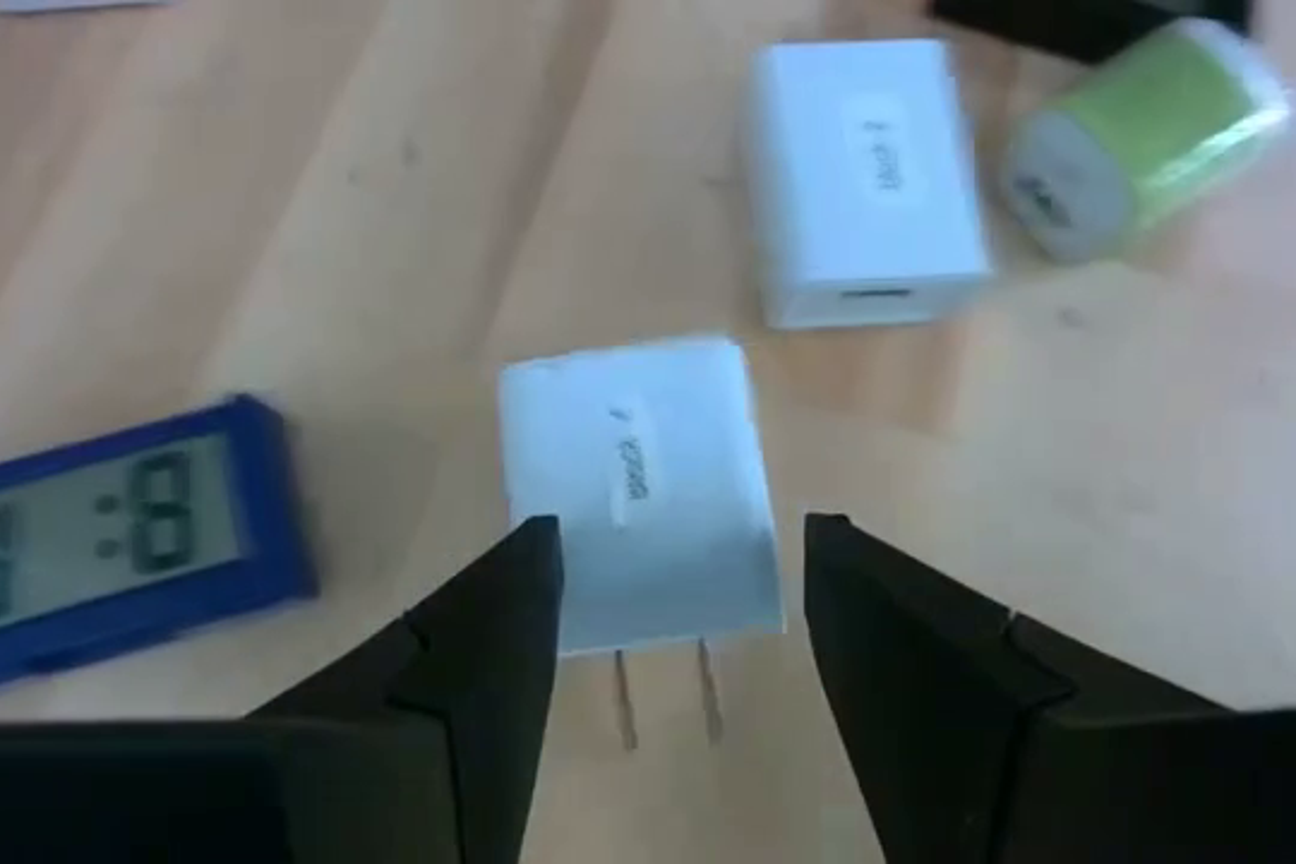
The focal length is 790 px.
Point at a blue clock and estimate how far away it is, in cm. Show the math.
Position in the image: (66, 553)
Endpoints: (51, 453), (105, 657)
Apparent span = √((105 − 51)² + (657 − 453)²) = 211 px
Physical span ≈ 3.5 cm
Distance from the camera = focal length × physical span ÷ apparent span = 790 × 3.5 ÷ 211 = 13.1 cm
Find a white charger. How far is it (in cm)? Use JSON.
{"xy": [860, 166], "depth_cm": 13.1}
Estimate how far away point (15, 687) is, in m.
0.130
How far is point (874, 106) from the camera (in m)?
0.134
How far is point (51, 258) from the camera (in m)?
0.148
